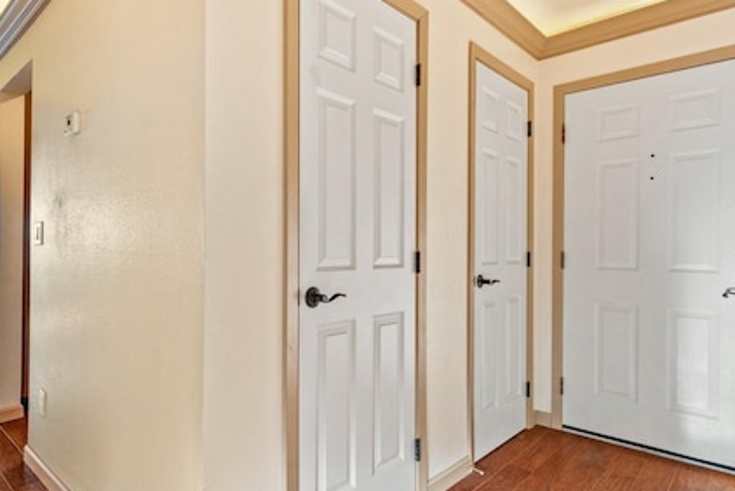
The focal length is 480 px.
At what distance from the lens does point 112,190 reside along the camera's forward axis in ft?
5.63

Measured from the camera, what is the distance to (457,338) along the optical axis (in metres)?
2.37

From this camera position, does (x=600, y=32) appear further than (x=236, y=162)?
Yes

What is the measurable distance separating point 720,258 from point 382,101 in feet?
6.40

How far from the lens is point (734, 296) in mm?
2508

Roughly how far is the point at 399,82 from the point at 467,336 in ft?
4.16

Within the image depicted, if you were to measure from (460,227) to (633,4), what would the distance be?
66.4 inches

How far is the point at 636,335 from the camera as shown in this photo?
279cm

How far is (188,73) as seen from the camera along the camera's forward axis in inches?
53.4

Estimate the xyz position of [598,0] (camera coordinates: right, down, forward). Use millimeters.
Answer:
(1289, -1376, 2786)

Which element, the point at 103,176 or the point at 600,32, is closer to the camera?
the point at 103,176

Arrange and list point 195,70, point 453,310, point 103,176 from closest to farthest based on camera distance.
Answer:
1. point 195,70
2. point 103,176
3. point 453,310

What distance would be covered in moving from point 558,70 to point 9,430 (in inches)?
161

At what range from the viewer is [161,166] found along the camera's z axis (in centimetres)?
147

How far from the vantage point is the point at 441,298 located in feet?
7.43

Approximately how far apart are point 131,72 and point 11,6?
143cm

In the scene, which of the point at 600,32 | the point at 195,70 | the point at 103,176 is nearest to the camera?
the point at 195,70

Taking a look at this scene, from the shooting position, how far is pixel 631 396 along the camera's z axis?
2.80 metres

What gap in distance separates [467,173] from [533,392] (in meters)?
1.56

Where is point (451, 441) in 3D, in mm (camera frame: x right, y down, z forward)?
(396, 935, 2312)

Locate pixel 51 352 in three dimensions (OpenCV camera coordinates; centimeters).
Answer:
(-147, 50, 215)

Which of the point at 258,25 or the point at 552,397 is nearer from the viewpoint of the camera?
the point at 258,25

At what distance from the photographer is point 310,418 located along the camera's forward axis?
5.29 ft
